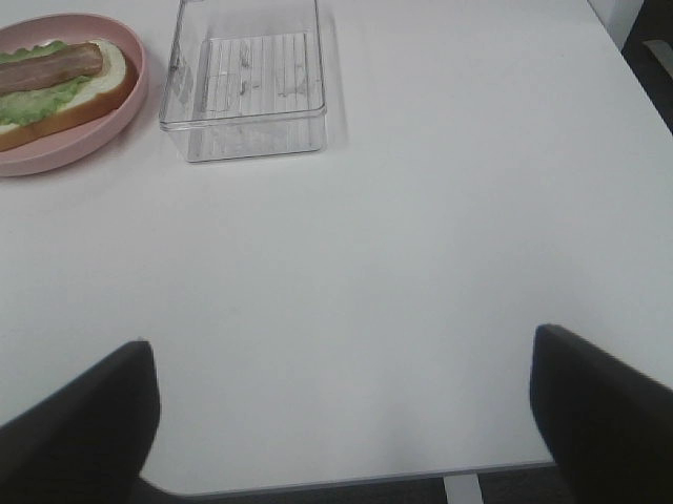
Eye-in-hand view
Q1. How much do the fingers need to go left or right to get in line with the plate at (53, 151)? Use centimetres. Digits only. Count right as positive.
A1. -22.2

